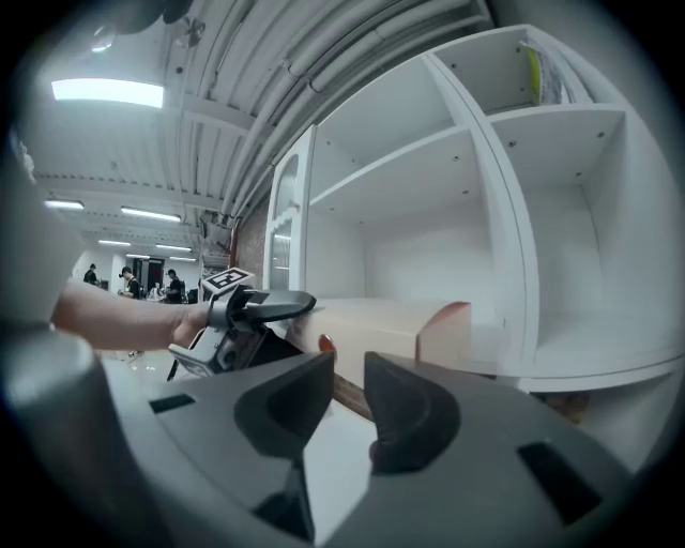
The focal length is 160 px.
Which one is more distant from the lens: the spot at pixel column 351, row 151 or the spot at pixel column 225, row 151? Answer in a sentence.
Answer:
Of the pair the spot at pixel column 351, row 151 and the spot at pixel column 225, row 151, the one farther out is the spot at pixel column 225, row 151.
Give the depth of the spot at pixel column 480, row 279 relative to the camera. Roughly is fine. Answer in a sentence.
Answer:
The distance between the lens and the spot at pixel column 480, row 279 is 0.32m.
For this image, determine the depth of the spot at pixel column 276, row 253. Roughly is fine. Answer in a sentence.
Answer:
The spot at pixel column 276, row 253 appears at a camera distance of 0.53m.
